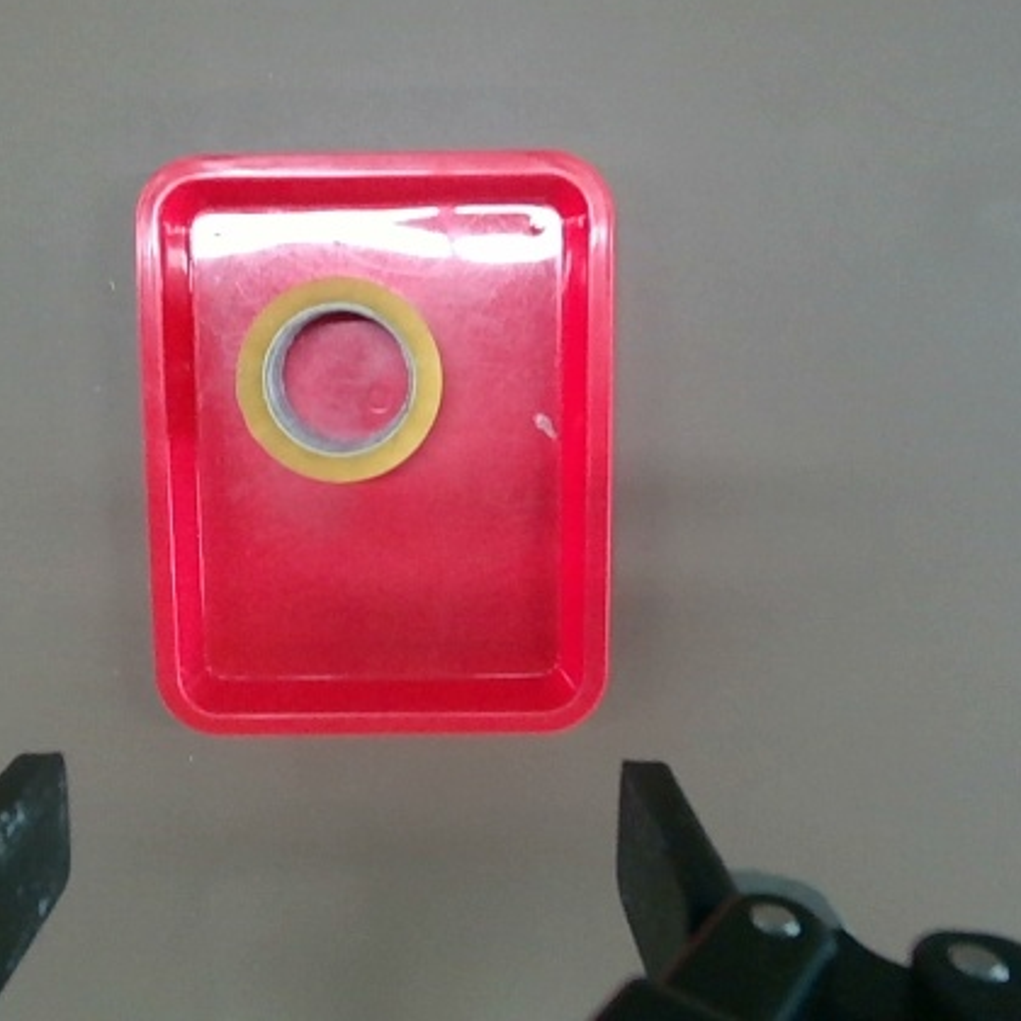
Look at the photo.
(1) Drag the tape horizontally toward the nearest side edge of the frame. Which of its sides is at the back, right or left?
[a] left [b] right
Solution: b
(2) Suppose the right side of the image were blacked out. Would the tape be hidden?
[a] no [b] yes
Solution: a
